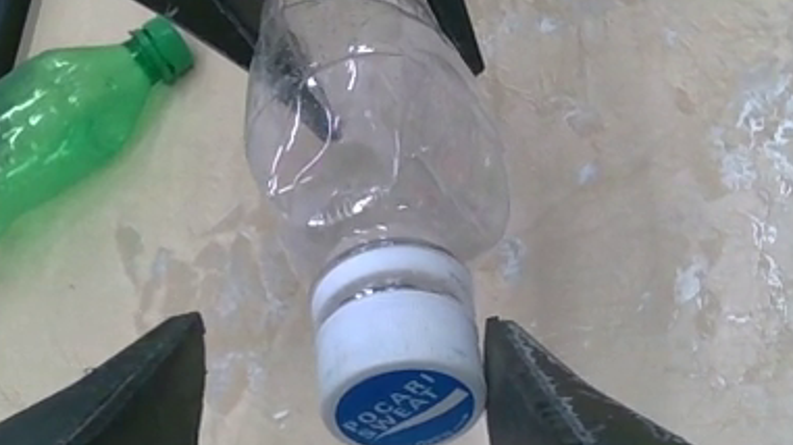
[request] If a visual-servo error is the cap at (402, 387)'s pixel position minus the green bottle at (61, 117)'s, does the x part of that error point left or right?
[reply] right
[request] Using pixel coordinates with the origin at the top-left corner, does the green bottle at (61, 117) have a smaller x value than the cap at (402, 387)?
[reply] yes
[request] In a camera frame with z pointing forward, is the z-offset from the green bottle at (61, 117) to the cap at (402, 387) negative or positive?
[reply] negative
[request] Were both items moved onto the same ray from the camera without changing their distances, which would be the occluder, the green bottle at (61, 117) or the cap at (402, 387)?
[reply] the cap
